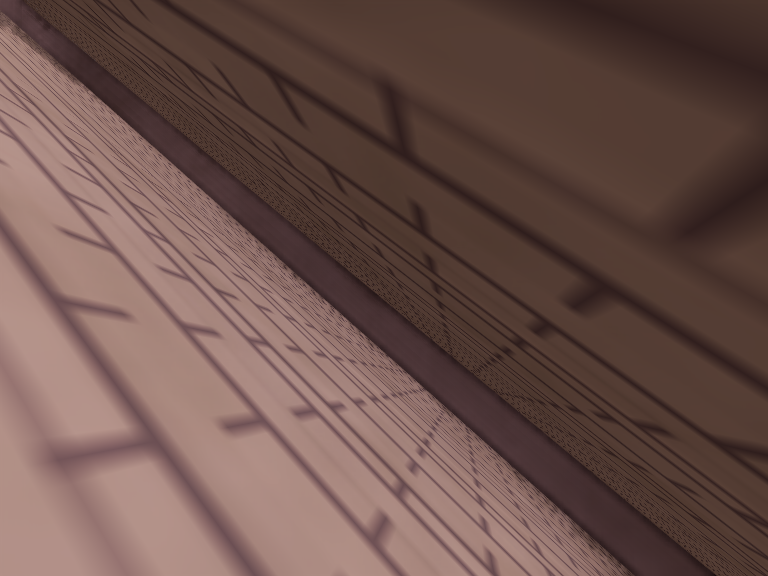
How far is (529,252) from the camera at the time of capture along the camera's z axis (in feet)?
0.77

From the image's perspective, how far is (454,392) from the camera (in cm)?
206.9

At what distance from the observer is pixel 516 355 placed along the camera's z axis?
22.83 inches

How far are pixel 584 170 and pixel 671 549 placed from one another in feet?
7.89

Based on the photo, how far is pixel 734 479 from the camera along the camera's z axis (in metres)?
0.32

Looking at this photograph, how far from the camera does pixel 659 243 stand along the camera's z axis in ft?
0.47

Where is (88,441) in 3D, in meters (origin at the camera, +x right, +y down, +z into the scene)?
(-0.161, 0.084, 0.194)

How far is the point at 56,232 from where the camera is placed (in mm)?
377

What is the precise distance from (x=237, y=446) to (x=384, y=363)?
139.8cm

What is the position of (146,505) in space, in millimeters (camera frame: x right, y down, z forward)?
(-125, 114, 186)

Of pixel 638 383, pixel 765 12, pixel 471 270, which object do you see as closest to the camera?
pixel 765 12

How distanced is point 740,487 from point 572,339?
213 millimetres

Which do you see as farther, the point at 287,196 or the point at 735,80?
the point at 287,196

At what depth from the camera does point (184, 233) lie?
86.2cm

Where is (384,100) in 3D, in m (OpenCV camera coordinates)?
(0.000, -0.107, 0.203)

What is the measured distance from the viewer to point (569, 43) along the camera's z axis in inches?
4.05

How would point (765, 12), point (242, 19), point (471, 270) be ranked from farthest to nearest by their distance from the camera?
point (471, 270)
point (242, 19)
point (765, 12)

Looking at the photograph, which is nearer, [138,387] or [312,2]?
[312,2]

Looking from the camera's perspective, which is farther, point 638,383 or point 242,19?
point 638,383

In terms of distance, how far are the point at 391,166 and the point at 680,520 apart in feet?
3.72

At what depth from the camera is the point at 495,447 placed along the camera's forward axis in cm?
195.5

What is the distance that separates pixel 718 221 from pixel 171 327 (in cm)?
43.5

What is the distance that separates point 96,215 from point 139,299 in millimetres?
231
